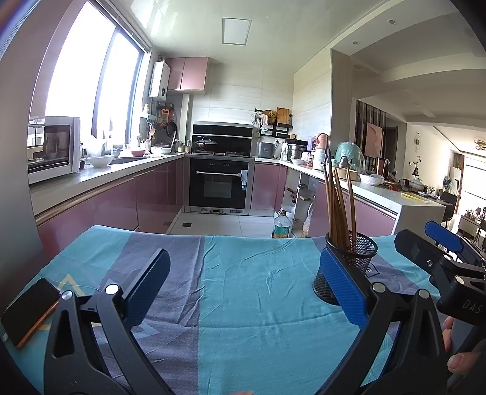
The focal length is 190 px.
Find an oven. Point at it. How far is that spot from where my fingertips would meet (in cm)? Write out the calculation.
Where the fingertips would meet: at (244, 244), depth ≈ 13.1 cm
Oven: at (220, 181), depth ≈ 237.4 cm
Forward = object depth - fingertip depth = 237.4 - 13.1 = 224.3 cm
Right of the fingertips ≈ -31.2 cm
Down from the fingertips ≈ -21.5 cm
Straight-line distance = √(forward² + right² + down²) = √(224.3² + (-31.2)² + (-21.5)²) = 227.5 cm
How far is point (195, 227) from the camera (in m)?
2.046
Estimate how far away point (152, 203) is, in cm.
127.5
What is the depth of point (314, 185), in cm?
150.1
